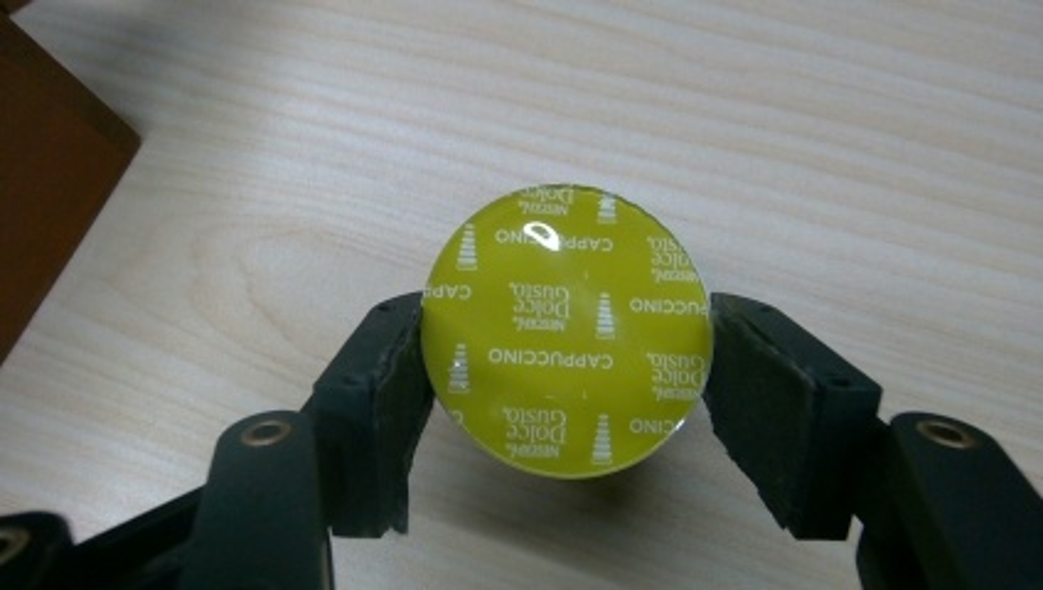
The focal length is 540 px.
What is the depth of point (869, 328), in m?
0.133
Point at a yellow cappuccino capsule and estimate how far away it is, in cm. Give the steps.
Position in the image: (567, 335)
Edges: (467, 430), (665, 232)
Size in the image = sqrt((665 - 467)**2 + (430 - 232)**2) = 280 px
True size ~ 4.5 cm
Distance = focal length * true size / size in the image = 540 * 4.5 / 280 = 8.7 cm
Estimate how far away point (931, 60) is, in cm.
16.1
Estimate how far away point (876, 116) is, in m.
0.154
